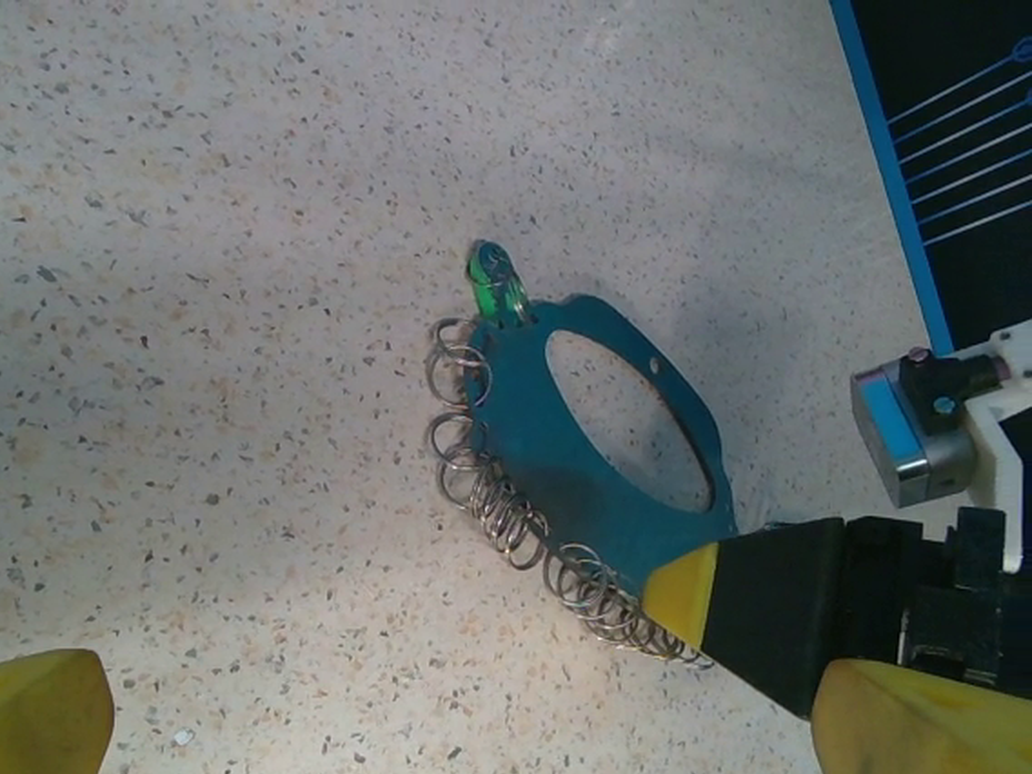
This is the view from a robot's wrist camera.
<question>What is the true length of the tiny green-headed key @ (496, 286), not its size in pixels?</question>
<answer>roughly 1.4 inches</answer>
<question>Find the depth of the tiny green-headed key @ (496, 286).</question>
<answer>roughly 10.9 inches</answer>
